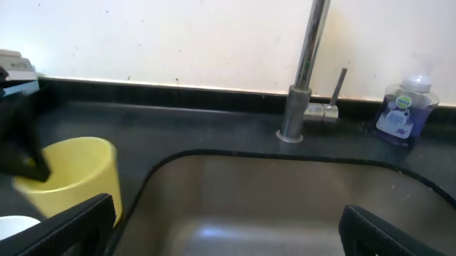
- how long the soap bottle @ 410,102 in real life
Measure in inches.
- 5.2 inches.
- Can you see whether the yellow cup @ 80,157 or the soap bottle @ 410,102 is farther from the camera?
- The soap bottle.
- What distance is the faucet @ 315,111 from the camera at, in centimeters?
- 39.7 centimeters.
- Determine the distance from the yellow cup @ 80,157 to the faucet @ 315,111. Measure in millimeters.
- 347 millimeters.
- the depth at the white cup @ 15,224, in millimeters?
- 239 millimeters.
